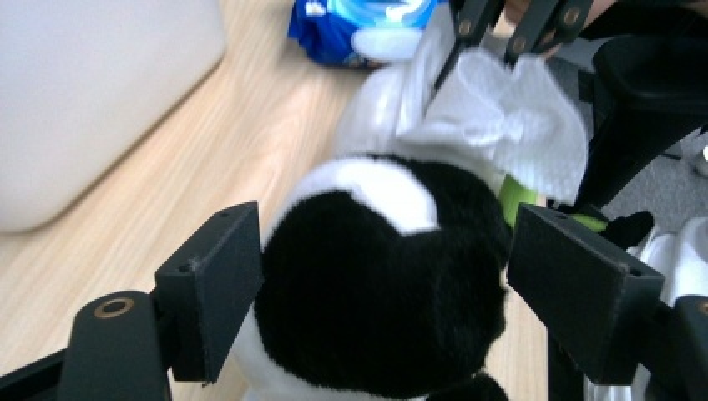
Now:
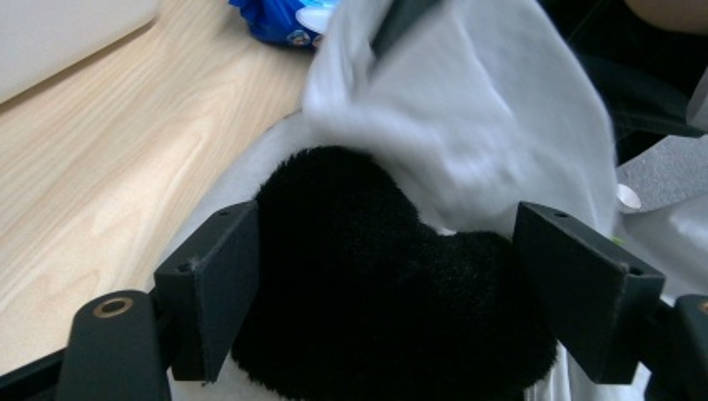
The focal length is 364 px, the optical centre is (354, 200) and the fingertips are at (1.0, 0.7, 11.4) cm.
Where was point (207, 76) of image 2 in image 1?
[274, 108]
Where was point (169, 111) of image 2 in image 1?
[244, 149]
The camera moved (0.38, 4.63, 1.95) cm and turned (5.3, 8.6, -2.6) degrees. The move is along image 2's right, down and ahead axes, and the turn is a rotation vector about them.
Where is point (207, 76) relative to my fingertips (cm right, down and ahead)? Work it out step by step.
Match in image 1: (274, 108)
Lens distortion: small
Without the rotation = (274, 108) rotated by (-5.3, -8.6, 2.6) degrees = (220, 135)
Disparity in y = 135 - 76 = 59 px
Pixels from centre = 135 - 200 = -65 px
Depth = (focal length × move down - pixels from centre × move ahead) / disparity = (364 × 4.63 - (-65) × 1.95) / 59 = (1685.32 - (-126.75)) / 59 = 1812.07 / 59 = 30.7 cm
Right of the camera = (x - centre x) × depth / focal length = (207 - 354) × 30.7 / 364 = -12.4 cm
Down from the camera = (y - centre y) × depth / focal length = (76 - 200) × 30.7 / 364 = -10.5 cm
Offset = (right, down, depth) - fingertips = (-12.4, -10.5, 30.7) - (1.0, 0.7, 11.4) = (-13.4, -11.2, 19.3) cm
Would the fingertips close on that exact spot? no
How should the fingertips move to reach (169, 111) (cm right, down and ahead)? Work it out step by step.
Match in image 1: (244, 149)
Lens distortion: small
Without the rotation = (244, 149) rotated by (-5.3, -8.6, 2.6) degrees = (184, 175)
Disparity in y = 175 - 111 = 64 px
Pixels from centre = 175 - 200 = -25 px
Depth = (focal length × move down - pixels from centre × move ahead) / disparity = (364 × 4.63 - (-25) × 1.95) / 64 = (1685.32 - (-48.75)) / 64 = 1734.07 / 64 = 27.1 cm
Right of the camera ≈ -13.8 cm
Down from the camera ≈ -6.8 cm
Offset = (right, down, depth) - fingertips = (-13.8, -6.8, 27.1) - (1.0, 0.7, 11.4) = (-14.8, -7.5, 15.7) cm
Would the fingertips close on that exact spot? no
